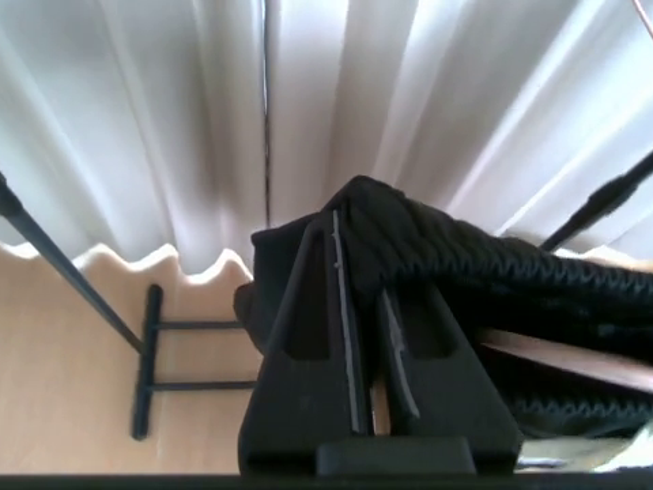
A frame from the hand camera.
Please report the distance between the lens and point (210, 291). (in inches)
53.2 in

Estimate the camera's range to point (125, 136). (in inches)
33.2 in

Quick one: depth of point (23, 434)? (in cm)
111.1 cm

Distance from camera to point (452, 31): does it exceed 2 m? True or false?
false

